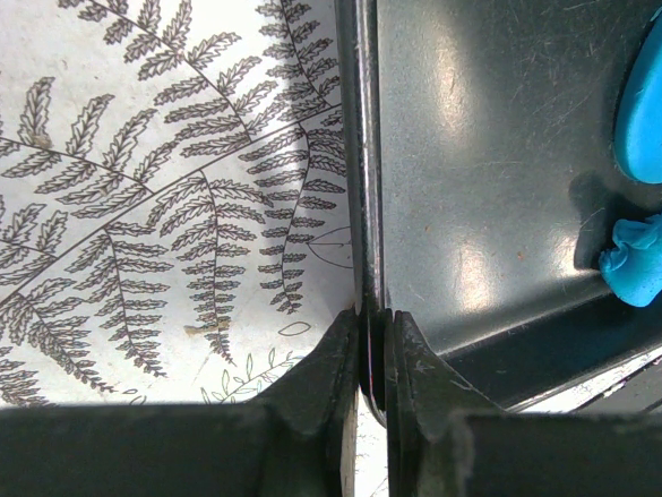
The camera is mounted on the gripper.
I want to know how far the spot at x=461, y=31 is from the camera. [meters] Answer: 0.118 metres
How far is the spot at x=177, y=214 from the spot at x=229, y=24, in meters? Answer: 0.043 metres
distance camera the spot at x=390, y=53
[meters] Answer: 0.115 metres
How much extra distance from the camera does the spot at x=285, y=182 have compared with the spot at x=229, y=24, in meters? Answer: 0.020 metres
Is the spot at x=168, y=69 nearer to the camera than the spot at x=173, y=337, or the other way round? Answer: The spot at x=168, y=69
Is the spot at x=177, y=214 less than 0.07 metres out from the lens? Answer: No
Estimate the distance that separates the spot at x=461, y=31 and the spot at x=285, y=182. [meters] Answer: 0.057 metres
